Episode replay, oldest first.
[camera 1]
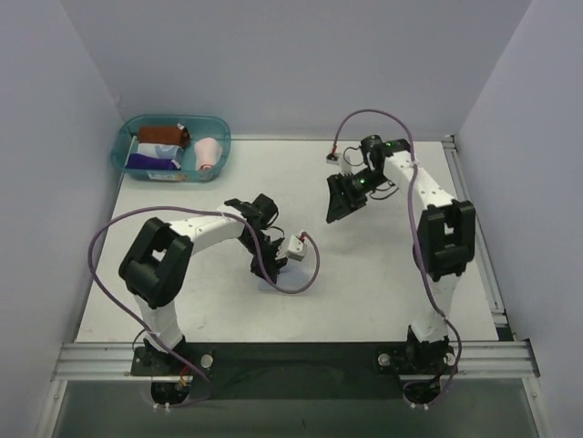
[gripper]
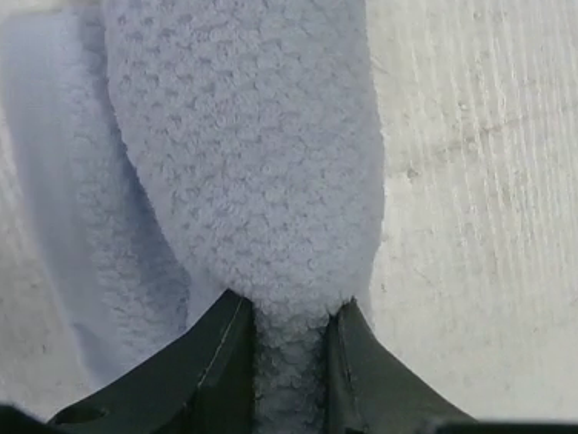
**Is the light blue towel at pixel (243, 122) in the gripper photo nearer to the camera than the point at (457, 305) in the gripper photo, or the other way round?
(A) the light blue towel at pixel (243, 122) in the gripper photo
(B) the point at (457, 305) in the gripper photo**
A

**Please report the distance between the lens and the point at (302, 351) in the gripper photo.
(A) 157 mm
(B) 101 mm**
B

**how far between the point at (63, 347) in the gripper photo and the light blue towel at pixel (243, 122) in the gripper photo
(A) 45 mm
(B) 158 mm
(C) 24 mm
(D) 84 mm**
D

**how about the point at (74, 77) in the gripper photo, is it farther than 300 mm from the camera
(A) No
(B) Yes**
A

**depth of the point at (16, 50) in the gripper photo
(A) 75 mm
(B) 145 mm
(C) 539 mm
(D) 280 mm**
B

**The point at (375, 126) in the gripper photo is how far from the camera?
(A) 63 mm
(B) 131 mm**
B

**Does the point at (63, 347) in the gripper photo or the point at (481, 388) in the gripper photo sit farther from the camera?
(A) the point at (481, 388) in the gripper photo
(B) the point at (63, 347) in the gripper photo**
A

